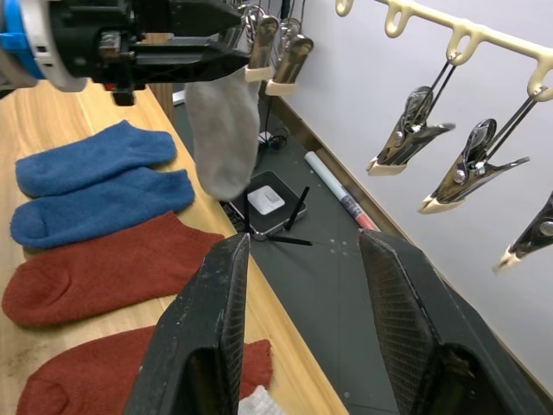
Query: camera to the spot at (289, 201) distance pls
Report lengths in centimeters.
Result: Approximately 116.5 centimeters.
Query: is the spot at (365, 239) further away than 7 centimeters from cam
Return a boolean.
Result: True
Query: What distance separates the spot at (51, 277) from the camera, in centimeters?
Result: Approximately 30.0 centimeters.
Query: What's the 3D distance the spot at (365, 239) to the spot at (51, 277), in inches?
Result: Approximately 12.2 inches.
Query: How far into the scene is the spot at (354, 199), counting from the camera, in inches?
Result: Approximately 49.5 inches.
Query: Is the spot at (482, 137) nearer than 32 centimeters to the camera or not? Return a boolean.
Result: True
